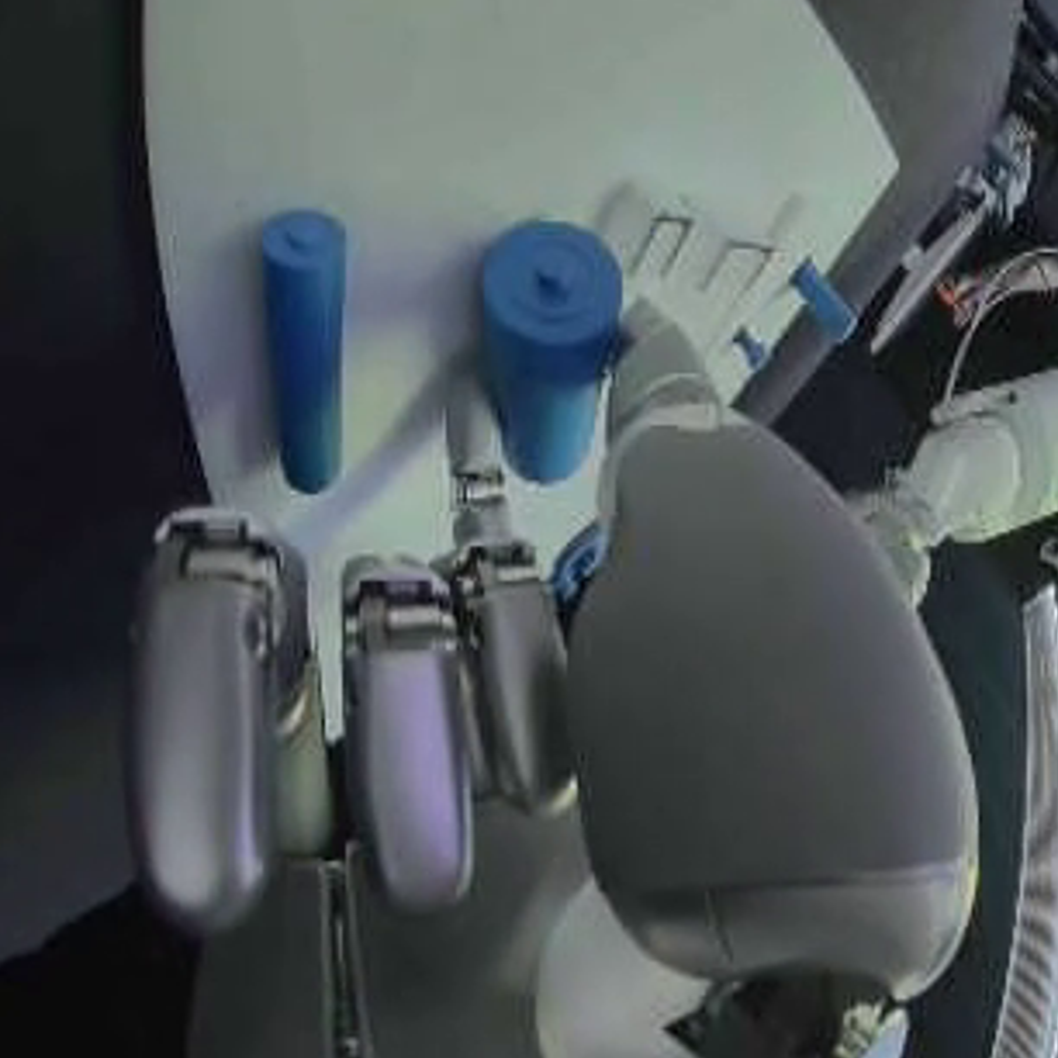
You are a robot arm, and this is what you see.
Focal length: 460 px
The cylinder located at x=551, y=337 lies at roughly 0.10 m from the camera.
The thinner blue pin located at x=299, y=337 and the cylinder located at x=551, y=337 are 0.05 m apart.
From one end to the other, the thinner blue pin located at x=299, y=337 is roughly 0.05 m.
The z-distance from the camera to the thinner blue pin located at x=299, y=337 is 0.07 m.
